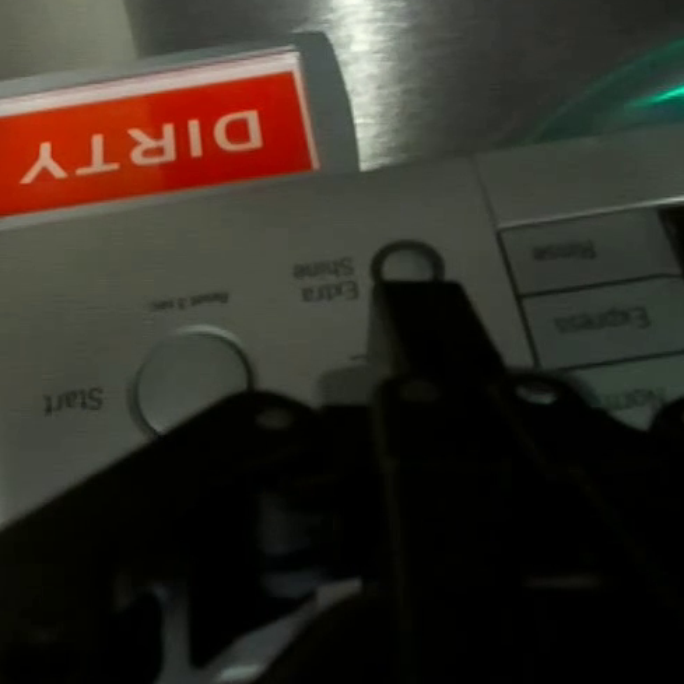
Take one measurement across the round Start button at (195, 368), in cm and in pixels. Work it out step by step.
Actual span ≈ 2.3 cm
Edge pixels: (127, 403), (241, 346)
Span in the image = √((241 - 127)² + (403 - 346)²) = 127 px
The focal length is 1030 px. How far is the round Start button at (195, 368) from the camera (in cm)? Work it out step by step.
Depth = focal length · actual span / span in the image = 1030 · 2.3 / 127 = 18.7 cm
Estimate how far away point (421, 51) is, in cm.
25.2
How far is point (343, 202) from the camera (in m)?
0.201
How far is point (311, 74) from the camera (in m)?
0.243
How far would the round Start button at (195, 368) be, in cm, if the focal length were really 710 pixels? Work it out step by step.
Depth = focal length · actual span / span in the image = 710 · 2.3 / 127 = 12.9 cm
